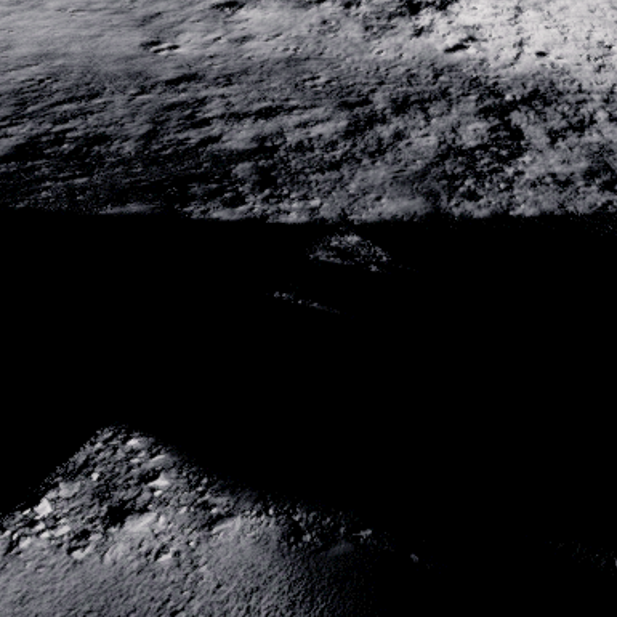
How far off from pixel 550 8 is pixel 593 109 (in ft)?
43.1

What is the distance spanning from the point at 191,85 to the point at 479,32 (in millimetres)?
12366

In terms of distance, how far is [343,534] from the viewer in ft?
5.29

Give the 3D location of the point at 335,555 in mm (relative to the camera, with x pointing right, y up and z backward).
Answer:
(89, -772, -1520)

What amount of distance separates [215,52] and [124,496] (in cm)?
1592

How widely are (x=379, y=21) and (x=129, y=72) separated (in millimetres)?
9743

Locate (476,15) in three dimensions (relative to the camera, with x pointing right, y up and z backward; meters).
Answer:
(6.90, 11.63, -21.37)

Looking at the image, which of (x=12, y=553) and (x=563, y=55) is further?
(x=563, y=55)

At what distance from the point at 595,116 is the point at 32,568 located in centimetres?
1659

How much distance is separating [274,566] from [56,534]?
62cm

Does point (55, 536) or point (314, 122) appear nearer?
point (55, 536)

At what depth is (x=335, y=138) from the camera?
11282mm

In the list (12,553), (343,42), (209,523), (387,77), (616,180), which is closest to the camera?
(12,553)

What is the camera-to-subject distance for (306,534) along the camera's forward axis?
159cm

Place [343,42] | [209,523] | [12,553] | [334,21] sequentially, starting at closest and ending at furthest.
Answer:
1. [12,553]
2. [209,523]
3. [343,42]
4. [334,21]

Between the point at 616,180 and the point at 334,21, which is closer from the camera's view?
the point at 616,180

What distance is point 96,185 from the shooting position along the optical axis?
8.41 metres

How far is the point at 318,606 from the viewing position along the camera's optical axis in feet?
4.38

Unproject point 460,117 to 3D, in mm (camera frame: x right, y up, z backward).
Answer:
(3865, 4666, -13007)

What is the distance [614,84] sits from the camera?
1727 centimetres

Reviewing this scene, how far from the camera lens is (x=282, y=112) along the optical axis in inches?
481

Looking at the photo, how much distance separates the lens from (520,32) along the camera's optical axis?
20702 millimetres

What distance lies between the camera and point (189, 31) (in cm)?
1643
